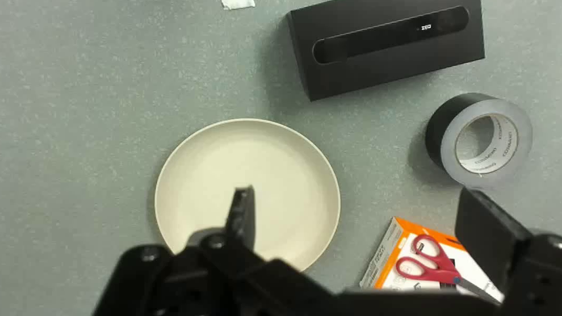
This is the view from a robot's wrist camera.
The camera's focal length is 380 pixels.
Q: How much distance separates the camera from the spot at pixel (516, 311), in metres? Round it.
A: It's roughly 0.08 metres from the lens.
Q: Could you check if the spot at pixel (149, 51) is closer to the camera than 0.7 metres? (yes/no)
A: yes
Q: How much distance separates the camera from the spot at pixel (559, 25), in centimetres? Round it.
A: 50 centimetres.
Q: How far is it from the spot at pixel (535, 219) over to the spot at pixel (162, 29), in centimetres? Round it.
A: Looks like 61 centimetres.
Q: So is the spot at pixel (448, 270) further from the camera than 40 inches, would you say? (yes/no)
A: no
